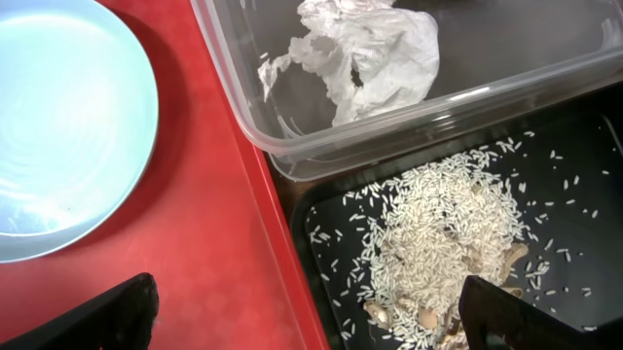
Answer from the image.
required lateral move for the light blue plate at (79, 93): Left
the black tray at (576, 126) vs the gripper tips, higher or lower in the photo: Higher
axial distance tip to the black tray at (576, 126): 16.0 cm
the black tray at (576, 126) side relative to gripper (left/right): Right
